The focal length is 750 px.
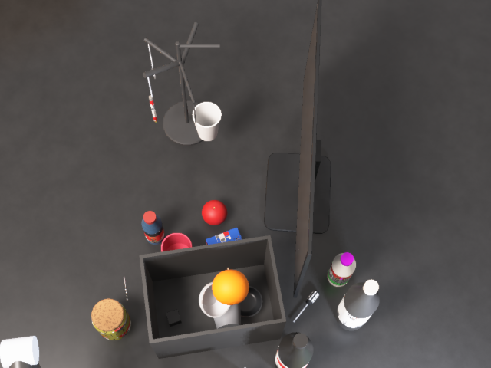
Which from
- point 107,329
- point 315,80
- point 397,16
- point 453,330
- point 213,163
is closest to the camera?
point 315,80

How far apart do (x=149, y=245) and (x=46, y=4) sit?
805 mm

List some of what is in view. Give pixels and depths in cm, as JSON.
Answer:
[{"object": "bottle", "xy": [357, 305], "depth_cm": 165.5}, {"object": "jar", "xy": [110, 319], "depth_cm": 172.8}]

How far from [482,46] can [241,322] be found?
1.061 m

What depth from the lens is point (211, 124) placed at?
190.0 centimetres

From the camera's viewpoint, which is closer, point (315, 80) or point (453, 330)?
point (315, 80)

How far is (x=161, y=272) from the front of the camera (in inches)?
71.46

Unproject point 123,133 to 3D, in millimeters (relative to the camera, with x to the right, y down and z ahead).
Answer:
(-333, -137, 2034)

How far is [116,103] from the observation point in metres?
2.068

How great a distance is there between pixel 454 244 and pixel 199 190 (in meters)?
0.680

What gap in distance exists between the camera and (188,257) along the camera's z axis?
1.737m

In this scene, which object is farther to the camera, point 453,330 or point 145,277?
point 453,330

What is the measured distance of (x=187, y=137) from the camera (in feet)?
6.618

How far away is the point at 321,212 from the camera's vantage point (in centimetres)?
194.9

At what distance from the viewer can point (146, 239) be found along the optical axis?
1917 mm

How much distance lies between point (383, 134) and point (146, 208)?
674 millimetres

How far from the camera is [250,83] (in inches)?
82.56

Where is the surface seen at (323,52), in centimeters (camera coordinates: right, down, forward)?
(22.3, -37.7, 213.9)
